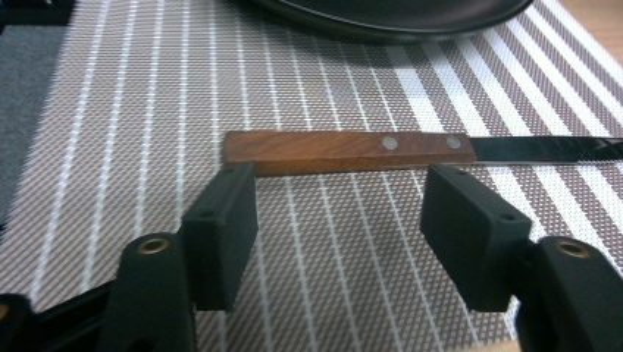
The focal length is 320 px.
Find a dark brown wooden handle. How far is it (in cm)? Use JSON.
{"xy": [287, 153], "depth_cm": 11.4}
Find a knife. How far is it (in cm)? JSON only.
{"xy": [316, 151], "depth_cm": 11.7}
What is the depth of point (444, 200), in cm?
8.6
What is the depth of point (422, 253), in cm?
11.1
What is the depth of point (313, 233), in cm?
10.9
